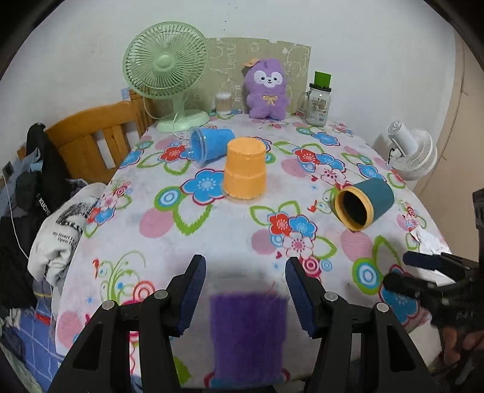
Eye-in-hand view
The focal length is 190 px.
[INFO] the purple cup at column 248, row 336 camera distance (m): 0.152
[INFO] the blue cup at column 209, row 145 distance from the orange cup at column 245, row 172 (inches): 4.4
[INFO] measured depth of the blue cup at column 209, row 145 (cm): 31.0
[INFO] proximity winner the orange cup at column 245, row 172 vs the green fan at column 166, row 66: orange cup
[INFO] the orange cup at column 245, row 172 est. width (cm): 5.9
